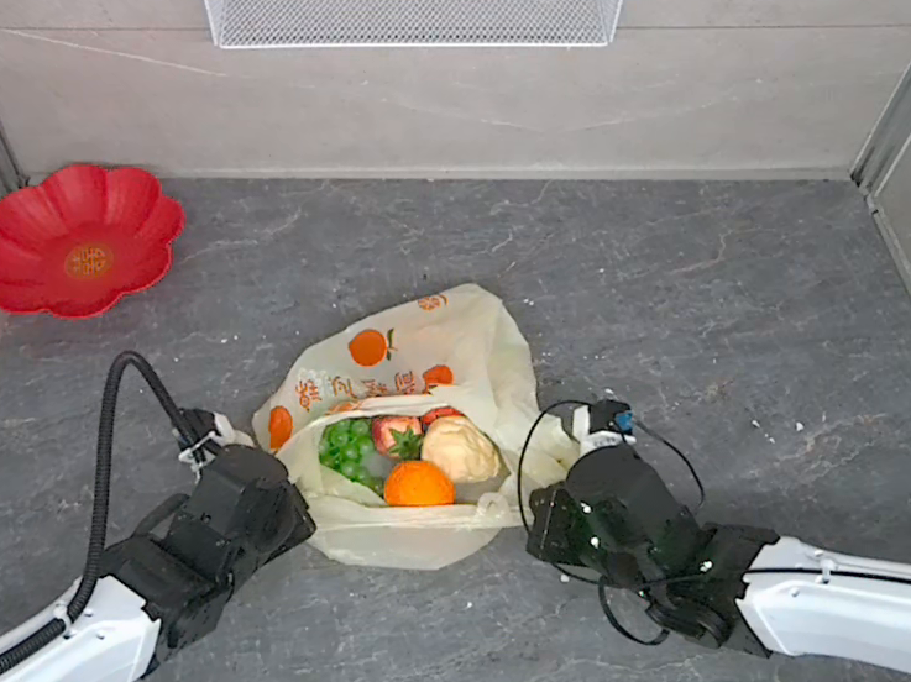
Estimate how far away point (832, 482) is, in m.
0.956
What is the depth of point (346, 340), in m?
0.988
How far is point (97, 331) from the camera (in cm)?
107.2
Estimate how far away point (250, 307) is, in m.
1.103
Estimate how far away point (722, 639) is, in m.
0.626
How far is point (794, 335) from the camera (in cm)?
107.8
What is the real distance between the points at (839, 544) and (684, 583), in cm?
36.2
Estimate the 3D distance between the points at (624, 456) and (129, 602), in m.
0.371
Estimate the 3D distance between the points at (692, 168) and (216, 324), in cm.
68.8
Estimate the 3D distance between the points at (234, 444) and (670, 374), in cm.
55.1
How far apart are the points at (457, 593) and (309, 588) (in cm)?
14.5
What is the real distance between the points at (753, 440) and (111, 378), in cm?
68.6
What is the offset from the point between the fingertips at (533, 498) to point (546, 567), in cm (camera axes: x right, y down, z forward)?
1.5, 7.2, 1.1
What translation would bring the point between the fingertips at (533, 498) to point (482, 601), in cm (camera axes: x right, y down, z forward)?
-5.1, 9.6, -1.3
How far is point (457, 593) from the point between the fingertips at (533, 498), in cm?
11.8
